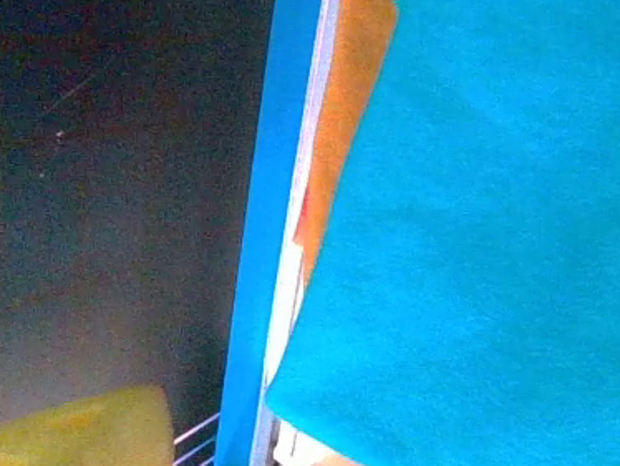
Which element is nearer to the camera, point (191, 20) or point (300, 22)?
point (191, 20)

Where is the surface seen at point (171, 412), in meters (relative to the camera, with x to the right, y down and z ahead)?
(-0.076, 0.100, 0.383)

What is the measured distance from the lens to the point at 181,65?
11.33 inches

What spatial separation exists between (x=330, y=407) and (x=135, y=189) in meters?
0.149

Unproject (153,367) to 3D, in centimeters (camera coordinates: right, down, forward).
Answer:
(-8.0, 6.9, 35.5)

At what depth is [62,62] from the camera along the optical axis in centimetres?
24.7

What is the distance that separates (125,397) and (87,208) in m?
0.205

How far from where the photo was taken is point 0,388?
0.940 ft

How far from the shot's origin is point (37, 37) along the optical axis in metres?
0.236

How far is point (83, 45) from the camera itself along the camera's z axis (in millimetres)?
250

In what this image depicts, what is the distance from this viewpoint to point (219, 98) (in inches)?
12.31

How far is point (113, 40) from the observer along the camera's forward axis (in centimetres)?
25.8

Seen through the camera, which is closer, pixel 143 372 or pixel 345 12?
pixel 345 12

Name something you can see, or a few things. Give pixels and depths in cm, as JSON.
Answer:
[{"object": "mustard t-shirt", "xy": [363, 7], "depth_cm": 18.6}]

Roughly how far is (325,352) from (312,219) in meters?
0.046

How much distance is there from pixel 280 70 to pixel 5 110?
0.427 ft

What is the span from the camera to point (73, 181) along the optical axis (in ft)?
0.891

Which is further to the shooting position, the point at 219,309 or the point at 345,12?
the point at 219,309
